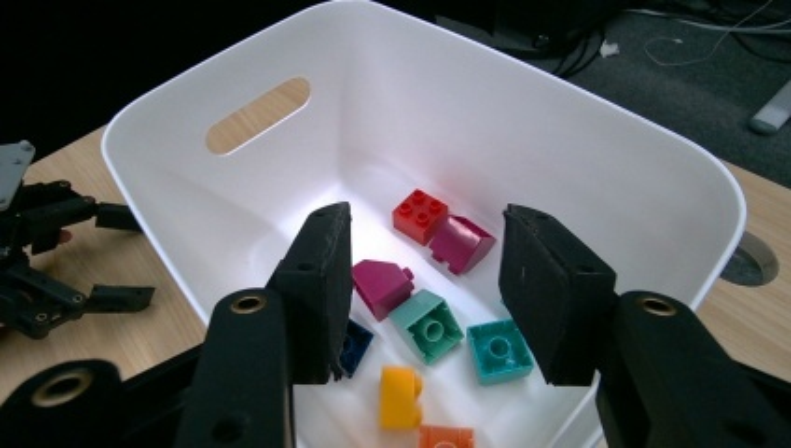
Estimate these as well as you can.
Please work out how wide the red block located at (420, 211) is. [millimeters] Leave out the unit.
32
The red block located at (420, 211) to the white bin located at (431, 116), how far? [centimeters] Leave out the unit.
7.0
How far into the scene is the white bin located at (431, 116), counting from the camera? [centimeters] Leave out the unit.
28.2
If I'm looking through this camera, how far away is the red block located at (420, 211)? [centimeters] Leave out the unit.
30.7
